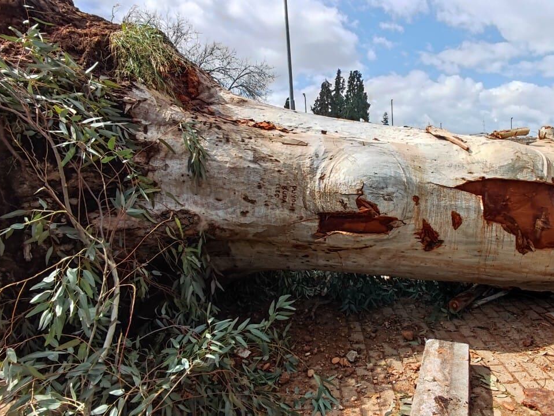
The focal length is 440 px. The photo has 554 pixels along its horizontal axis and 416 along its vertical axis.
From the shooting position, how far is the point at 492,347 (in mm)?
2569

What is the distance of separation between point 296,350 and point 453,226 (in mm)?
1232

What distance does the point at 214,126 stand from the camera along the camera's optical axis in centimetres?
267

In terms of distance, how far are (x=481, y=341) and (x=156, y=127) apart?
7.68 ft

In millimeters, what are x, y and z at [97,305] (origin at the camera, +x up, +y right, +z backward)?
(-403, -723, -1955)

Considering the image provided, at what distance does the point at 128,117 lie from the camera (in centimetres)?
260

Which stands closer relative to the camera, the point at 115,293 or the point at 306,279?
the point at 115,293

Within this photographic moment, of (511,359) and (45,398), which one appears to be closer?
(45,398)

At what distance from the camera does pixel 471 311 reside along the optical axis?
3.06m

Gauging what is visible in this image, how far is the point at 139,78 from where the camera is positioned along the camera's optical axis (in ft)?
9.02

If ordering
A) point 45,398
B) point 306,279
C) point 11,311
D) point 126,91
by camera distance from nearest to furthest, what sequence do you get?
point 45,398
point 11,311
point 126,91
point 306,279

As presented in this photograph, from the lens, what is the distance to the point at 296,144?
266 cm

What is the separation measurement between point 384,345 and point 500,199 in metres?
1.16

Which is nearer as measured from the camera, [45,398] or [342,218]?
[45,398]

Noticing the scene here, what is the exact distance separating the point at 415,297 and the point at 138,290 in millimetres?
2022

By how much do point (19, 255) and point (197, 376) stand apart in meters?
1.04

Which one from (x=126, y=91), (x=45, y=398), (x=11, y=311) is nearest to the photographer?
(x=45, y=398)

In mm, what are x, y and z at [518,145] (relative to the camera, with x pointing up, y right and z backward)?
(401, 1541, -2639)

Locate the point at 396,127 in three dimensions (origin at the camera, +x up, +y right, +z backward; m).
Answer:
(0.57, 0.84, -3.03)

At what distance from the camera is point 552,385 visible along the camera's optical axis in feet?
6.84

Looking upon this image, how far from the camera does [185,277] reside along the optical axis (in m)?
2.43

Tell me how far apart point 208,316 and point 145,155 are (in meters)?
0.94

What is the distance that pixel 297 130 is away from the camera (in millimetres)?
2896
